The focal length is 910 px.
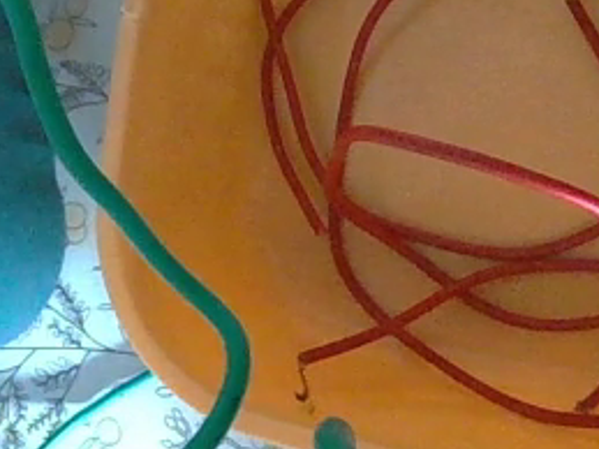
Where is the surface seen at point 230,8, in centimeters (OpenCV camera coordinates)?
(-1.9, -5.9, 24.6)

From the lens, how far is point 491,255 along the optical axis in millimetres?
242

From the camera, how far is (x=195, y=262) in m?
0.23

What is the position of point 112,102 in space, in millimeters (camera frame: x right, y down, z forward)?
(-44, -29, 211)

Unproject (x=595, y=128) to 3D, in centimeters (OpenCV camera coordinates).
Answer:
(7.7, -2.5, 23.5)

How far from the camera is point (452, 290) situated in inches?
9.43

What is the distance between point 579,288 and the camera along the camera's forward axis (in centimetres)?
23.6

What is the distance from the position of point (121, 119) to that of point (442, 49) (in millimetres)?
93

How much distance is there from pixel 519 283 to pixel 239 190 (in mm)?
81

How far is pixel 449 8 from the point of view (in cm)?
24.8

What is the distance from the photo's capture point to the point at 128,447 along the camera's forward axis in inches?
11.13

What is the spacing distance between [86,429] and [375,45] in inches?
5.90

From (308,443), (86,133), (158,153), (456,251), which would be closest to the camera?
(308,443)

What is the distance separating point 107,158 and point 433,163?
0.296 feet

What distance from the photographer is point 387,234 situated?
24.8 cm

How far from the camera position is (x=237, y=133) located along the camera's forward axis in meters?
0.26

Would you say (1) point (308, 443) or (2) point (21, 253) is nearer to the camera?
(1) point (308, 443)

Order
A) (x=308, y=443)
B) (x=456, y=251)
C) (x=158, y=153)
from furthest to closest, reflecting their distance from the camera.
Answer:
(x=456, y=251) > (x=158, y=153) > (x=308, y=443)

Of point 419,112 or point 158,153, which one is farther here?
point 419,112

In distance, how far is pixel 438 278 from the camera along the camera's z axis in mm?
246

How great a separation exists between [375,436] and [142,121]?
0.09m

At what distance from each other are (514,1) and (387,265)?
79 mm

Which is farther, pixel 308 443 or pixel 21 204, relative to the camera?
pixel 21 204
